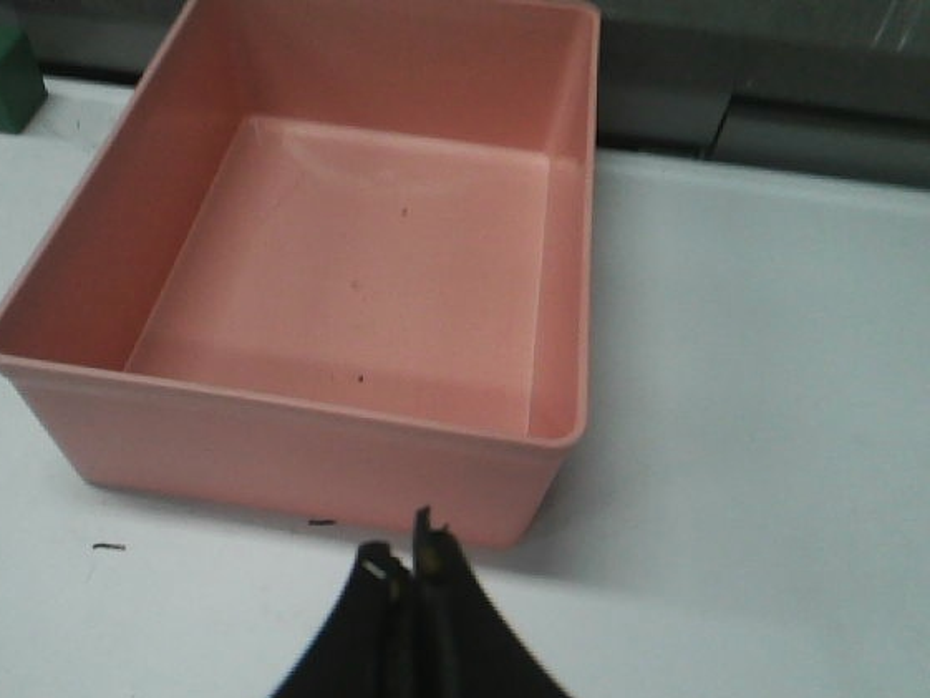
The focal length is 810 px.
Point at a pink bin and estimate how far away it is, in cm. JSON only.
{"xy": [302, 299], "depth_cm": 47.6}
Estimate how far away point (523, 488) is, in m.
0.330
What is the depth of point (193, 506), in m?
0.395
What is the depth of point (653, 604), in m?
0.373
